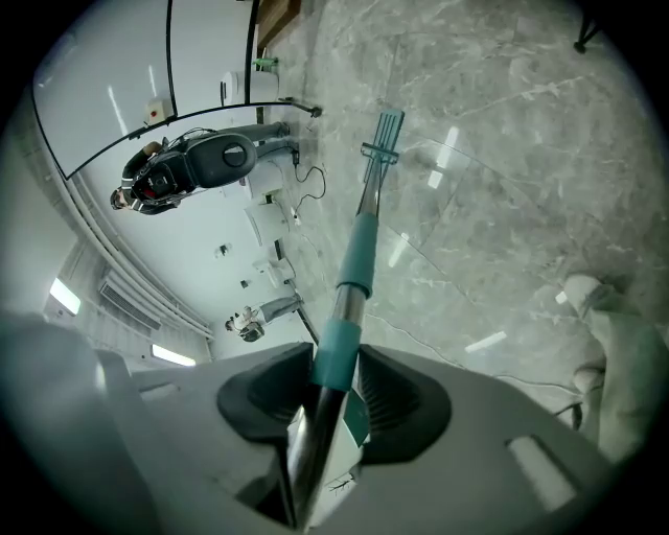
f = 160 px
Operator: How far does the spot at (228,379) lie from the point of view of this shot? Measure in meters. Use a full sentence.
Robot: Looking through the camera, the spot at (228,379) is about 0.05 metres away.
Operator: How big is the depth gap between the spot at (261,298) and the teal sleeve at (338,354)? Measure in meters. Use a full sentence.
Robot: Relative to the camera, the spot at (261,298) is deeper than the teal sleeve at (338,354) by 3.43 metres.
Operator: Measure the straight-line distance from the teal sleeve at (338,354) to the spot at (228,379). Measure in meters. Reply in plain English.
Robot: Straight-line distance, the teal sleeve at (338,354) to the spot at (228,379): 0.07 metres.
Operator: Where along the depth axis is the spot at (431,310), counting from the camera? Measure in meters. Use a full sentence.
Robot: In this image, the depth of the spot at (431,310) is roughly 0.64 metres.
